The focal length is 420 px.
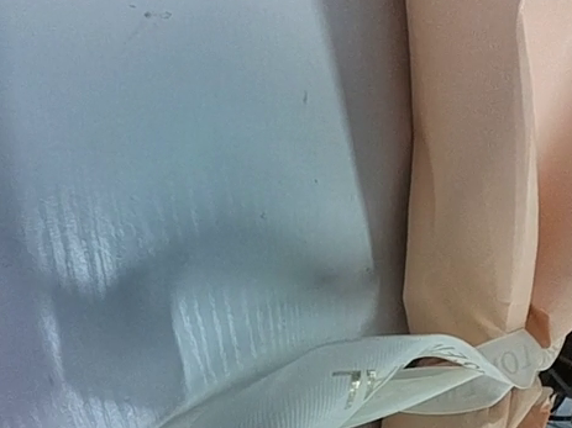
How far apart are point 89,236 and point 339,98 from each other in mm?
96

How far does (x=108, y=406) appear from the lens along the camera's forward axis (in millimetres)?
103

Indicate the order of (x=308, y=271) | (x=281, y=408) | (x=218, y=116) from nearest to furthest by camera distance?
(x=281, y=408) < (x=218, y=116) < (x=308, y=271)

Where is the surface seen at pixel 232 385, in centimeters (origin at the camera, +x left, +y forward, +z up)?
(1.8, 13.2, -5.7)

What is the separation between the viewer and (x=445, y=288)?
0.524ft

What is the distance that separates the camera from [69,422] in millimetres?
95

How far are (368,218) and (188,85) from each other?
9.2cm

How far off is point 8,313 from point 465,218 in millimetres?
147

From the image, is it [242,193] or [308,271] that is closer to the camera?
[242,193]

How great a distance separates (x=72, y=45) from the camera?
8.4cm

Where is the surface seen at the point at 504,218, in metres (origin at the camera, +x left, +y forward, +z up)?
(-0.076, 0.133, -0.001)

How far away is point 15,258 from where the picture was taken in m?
0.083

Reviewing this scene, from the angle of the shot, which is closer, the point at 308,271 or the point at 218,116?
the point at 218,116

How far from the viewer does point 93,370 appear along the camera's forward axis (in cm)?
9.9

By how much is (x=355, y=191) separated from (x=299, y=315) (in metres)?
0.051

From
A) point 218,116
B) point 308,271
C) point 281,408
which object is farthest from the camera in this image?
point 308,271

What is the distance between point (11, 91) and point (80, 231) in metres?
0.037

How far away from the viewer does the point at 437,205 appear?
0.501 ft

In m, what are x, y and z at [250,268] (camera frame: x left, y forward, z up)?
(0.011, 0.130, -0.017)

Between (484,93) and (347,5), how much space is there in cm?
5.9

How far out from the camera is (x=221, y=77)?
0.370 ft

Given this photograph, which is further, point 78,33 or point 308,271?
point 308,271

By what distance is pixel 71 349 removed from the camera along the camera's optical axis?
0.309 ft
